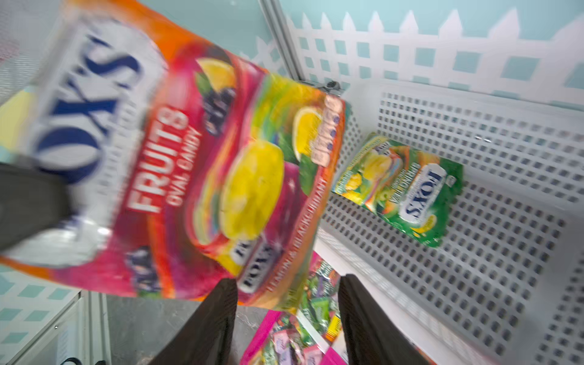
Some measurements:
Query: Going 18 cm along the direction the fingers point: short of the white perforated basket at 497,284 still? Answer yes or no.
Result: No.
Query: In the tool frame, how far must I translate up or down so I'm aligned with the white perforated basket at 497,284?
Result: 12.7 cm down.
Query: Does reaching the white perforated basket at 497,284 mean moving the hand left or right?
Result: Right.
